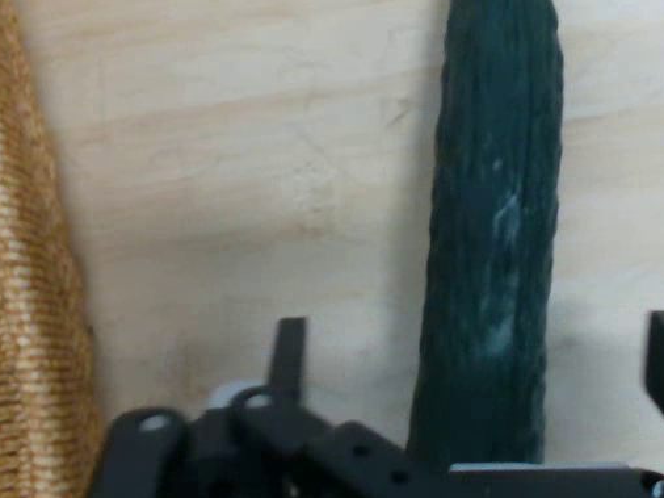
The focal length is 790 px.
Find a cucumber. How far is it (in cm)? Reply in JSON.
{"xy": [498, 296], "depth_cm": 20.2}
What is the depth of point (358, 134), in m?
0.261
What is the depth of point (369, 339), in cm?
25.2
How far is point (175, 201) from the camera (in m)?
0.268
